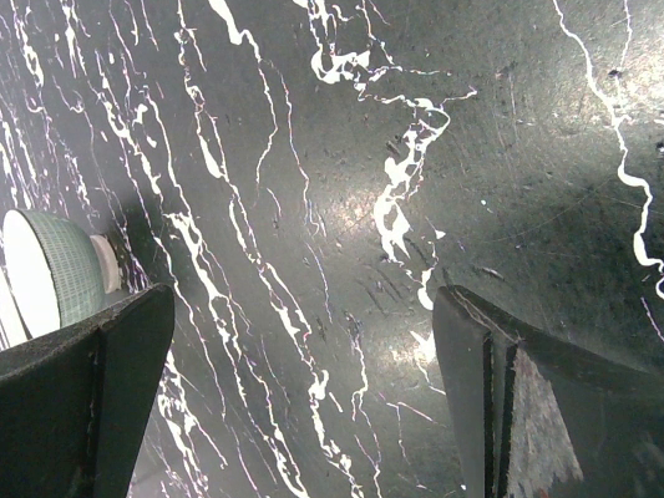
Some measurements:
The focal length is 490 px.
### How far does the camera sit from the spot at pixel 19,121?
The spot at pixel 19,121 sits 47.3 cm from the camera.

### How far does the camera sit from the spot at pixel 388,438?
The spot at pixel 388,438 sits 23.2 cm from the camera.

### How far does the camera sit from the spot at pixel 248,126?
The spot at pixel 248,126 sits 24.6 cm from the camera.

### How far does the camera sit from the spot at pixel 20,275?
The spot at pixel 20,275 sits 38.9 cm from the camera.

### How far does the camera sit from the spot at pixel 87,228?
The spot at pixel 87,228 sits 41.6 cm from the camera.

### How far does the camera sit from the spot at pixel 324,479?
The spot at pixel 324,479 sits 27.3 cm from the camera.

